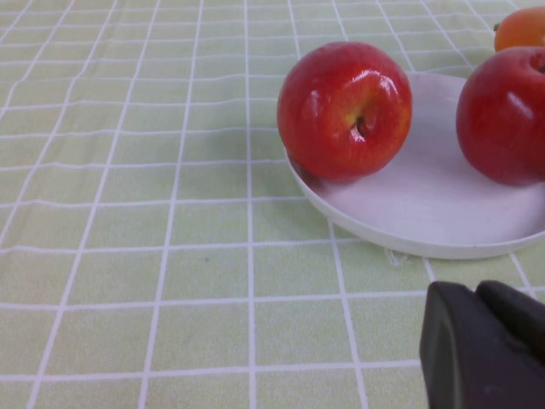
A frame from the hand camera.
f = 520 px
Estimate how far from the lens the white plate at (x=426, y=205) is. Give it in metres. 0.314
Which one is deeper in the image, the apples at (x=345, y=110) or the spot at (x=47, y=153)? spot at (x=47, y=153)
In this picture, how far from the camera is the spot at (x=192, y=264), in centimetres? 28.5
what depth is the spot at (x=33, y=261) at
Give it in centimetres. 28.7
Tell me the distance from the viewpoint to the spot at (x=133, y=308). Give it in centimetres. 26.3
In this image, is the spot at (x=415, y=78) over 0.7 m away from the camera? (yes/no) no
